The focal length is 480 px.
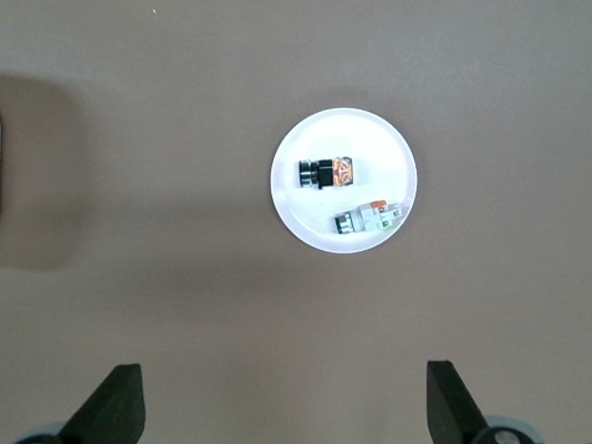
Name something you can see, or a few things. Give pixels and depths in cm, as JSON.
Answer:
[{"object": "switch", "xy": [326, 172], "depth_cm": 61.4}, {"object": "plate", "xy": [346, 132], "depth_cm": 60.7}]

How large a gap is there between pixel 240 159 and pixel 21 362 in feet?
1.417

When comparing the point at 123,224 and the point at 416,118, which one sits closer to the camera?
the point at 416,118

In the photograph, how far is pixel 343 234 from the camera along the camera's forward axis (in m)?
0.610

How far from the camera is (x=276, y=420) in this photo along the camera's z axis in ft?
2.285

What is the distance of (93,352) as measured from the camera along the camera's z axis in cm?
69.6

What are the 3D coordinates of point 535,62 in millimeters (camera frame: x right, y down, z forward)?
(298, -198, 575)

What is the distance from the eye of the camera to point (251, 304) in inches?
26.16

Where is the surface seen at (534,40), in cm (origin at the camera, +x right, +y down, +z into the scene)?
(29.5, -22.5, 56.9)

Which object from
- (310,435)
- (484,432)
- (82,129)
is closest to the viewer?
(484,432)

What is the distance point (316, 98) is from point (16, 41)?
15.49 inches

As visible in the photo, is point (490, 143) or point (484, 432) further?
point (490, 143)

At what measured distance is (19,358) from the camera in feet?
2.319

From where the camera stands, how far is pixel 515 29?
56.9 centimetres

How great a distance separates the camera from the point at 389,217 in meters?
0.588

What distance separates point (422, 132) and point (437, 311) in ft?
0.789

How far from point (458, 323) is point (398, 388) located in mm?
123

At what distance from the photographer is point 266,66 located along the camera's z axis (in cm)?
60.1
